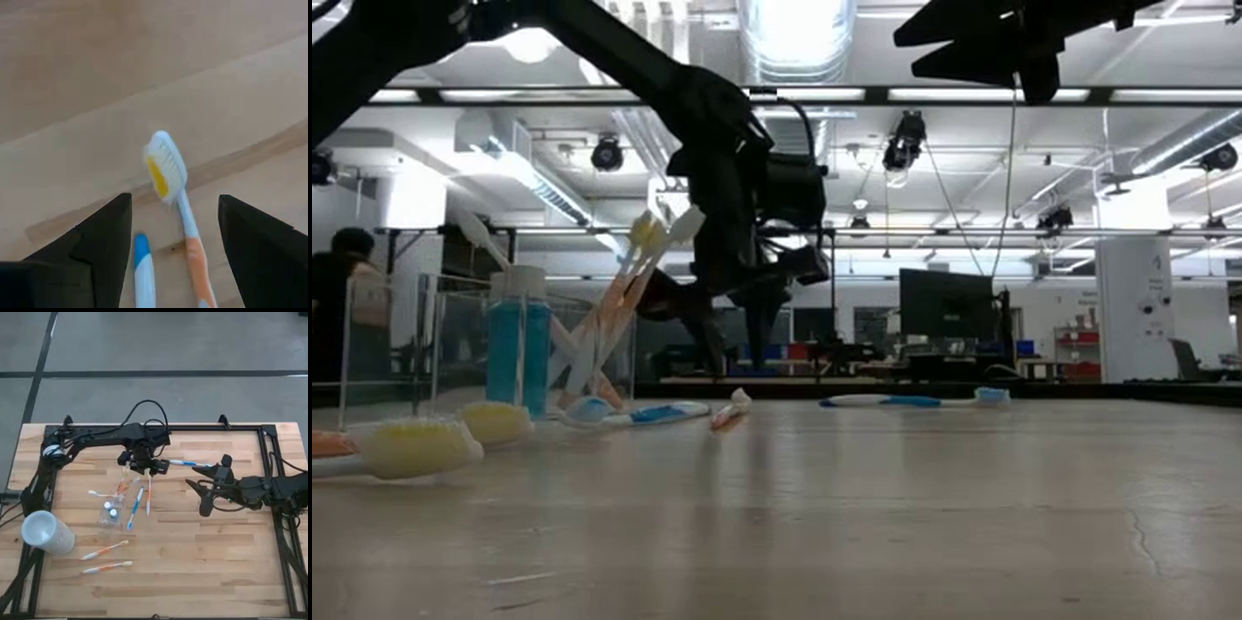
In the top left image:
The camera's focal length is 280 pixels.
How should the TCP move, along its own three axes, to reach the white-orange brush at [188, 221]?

Right by 0.4 in / down by 1.2 in / forward by 1.3 in

